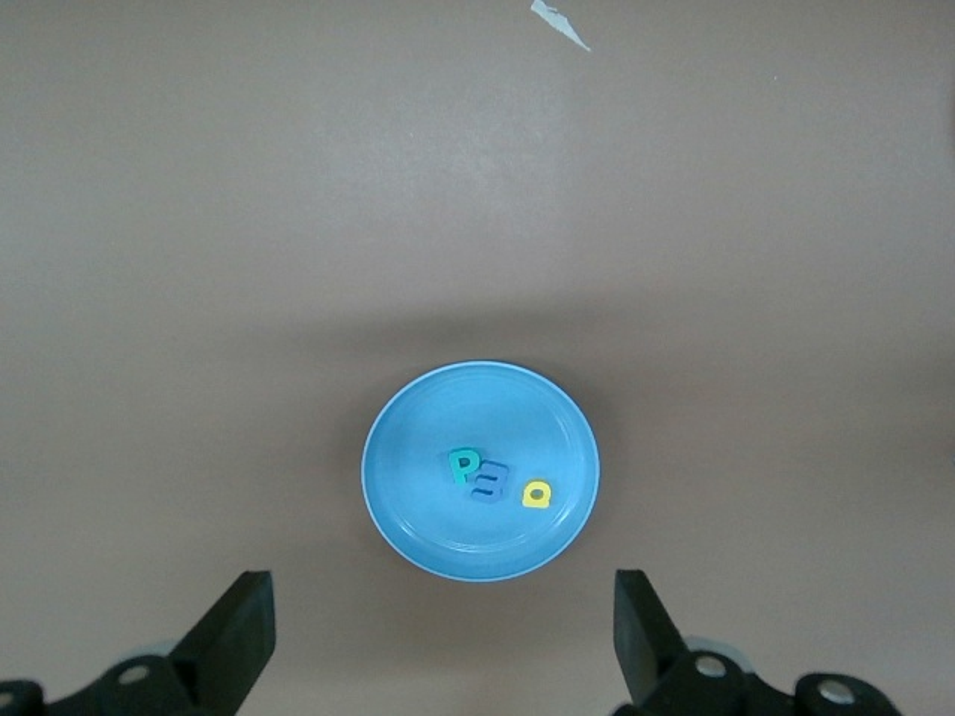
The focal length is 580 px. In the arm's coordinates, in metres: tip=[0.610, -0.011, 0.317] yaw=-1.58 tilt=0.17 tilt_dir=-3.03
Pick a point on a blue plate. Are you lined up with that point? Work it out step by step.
Blue plate: pixel (482, 463)
Spot straight below the gripper: (460, 339)
Offset right in the picture ~ 0.016 m
Offset up in the picture ~ -0.106 m
Picture right, in the arm's axes = (cos(yaw), sin(yaw)) = (cos(-1.58), sin(-1.58)) = (-0.009, -1.000)
Picture up, in the arm's axes = (-sin(yaw), cos(yaw)) = (1.000, -0.009)
Move = offset right * picture right + offset up * picture up = 0.016 * (-0.009, -1.000) + (-0.106) * (1.000, -0.009) = (-0.106, -0.015) m
Target = tip + move = (0.610, -0.011) + (-0.106, -0.015) = (0.504, -0.026) m
Distance to move = sqrt((-0.106)**2 + (-0.015)**2) = 0.107 m
Lined up (within 0.02 m)? 0.107 >= 0.02, so no
